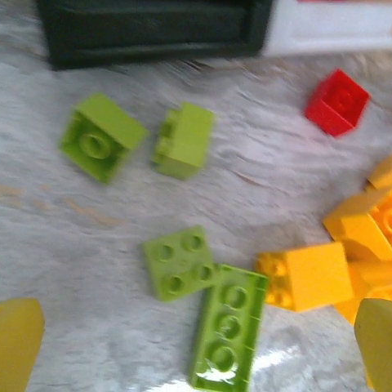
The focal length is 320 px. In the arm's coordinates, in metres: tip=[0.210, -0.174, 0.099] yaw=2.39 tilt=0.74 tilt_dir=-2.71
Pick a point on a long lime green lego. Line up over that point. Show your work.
Long lime green lego: at (227, 326)
Going straight down, the gripper lands at: (146, 295)
Gap right in the picture ~ 0.044 m
Gap up in the picture ~ -0.016 m
Picture right, in the arm's axes = (cos(yaw), sin(yaw)) = (cos(2.39), sin(2.39)) = (-0.731, 0.683)
Picture up, in the arm's axes = (-sin(yaw), cos(yaw)) = (-0.683, -0.731)
Move = gap right * picture right + gap up * picture up = 0.044 * (-0.731, 0.683) + (-0.016) * (-0.683, -0.731) = (-0.021, 0.042) m
Target = tip + move = (0.210, -0.174) + (-0.021, 0.042) = (0.189, -0.132) m
Distance to move = sqrt((-0.021)**2 + 0.042**2) = 0.047 m
Lined up already (within 0.02 m)? 0.047 >= 0.02, so no
